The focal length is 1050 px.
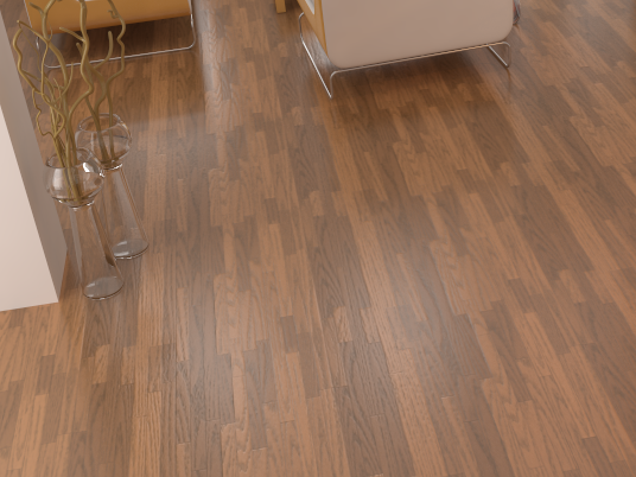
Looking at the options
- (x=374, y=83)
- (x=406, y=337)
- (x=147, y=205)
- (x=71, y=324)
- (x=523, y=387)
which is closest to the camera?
(x=523, y=387)

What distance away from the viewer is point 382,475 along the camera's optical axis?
2.97 meters

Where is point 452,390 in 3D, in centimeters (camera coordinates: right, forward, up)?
(41, 322, -47)

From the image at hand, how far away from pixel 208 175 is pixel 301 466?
5.89 ft

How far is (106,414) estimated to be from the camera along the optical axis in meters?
3.32

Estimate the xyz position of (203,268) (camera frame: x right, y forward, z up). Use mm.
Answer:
(-419, 3929, -110)

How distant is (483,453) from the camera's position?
9.80 feet

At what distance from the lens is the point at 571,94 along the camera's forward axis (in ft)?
15.7

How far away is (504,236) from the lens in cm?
388

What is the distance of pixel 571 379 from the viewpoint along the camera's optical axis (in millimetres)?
3201

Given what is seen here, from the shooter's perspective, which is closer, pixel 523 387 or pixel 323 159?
pixel 523 387

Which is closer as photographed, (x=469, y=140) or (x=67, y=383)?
(x=67, y=383)

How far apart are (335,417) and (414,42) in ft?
7.42

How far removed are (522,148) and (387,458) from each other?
1.85 meters

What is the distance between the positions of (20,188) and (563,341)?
186cm

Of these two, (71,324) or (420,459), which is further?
(71,324)

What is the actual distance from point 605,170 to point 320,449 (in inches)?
72.2

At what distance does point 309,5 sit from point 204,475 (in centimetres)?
275

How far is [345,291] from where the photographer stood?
3.71m

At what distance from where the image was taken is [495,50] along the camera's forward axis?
5.29 metres

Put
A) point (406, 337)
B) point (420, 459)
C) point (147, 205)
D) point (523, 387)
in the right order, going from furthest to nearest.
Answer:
point (147, 205), point (406, 337), point (523, 387), point (420, 459)

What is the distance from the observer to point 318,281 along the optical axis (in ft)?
12.4

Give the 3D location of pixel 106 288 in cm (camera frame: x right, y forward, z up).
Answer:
(-75, 382, -18)
